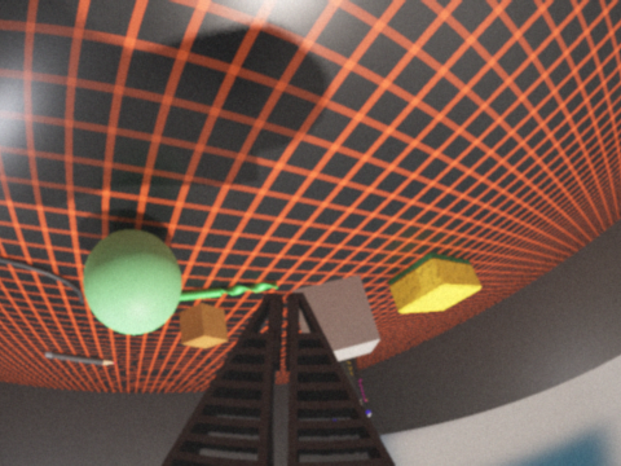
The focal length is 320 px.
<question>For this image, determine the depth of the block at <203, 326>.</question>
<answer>24.8 cm</answer>
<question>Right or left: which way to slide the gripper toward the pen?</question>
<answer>Left</answer>
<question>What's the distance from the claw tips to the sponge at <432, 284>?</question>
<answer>19.4 cm</answer>
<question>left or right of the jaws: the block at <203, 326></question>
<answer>Left</answer>
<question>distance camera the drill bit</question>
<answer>23.7 cm</answer>
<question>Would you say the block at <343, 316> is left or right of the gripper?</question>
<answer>Right</answer>
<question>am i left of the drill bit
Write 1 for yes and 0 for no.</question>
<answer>0</answer>
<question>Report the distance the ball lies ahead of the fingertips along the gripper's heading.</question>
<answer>0.8 cm</answer>
